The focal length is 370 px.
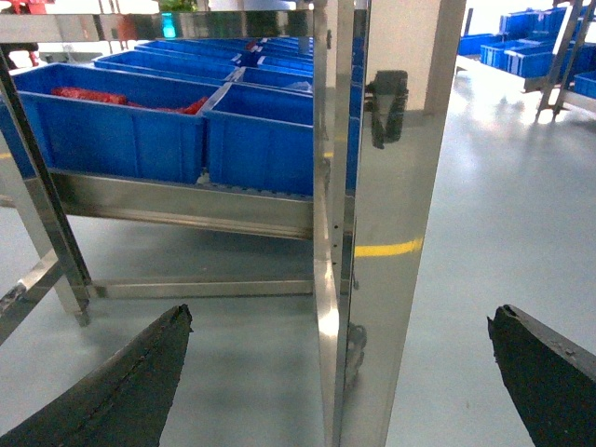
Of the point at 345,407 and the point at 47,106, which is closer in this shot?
the point at 345,407

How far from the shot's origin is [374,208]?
0.185 meters

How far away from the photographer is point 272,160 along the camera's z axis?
2.864ft

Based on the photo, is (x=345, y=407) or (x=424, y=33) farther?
(x=345, y=407)

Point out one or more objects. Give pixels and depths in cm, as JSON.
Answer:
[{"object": "polished steel post", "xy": [372, 215], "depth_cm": 18.7}]

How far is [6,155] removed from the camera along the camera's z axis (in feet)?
2.179

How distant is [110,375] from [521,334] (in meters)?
0.090

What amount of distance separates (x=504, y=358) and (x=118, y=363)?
9.0cm

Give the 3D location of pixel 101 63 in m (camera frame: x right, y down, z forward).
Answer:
(-0.639, -0.525, 1.158)

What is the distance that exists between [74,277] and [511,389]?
0.943 m

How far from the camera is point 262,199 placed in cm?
85.4

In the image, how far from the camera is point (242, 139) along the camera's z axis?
0.840 m

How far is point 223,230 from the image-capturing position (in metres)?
0.892

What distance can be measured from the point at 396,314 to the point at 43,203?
0.794 metres

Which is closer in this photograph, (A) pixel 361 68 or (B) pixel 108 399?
(B) pixel 108 399

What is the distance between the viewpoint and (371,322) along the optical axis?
226 mm

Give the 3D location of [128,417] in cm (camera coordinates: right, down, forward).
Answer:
(-3.5, 3.7, 7.2)

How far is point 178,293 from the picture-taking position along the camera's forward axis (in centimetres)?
94.7
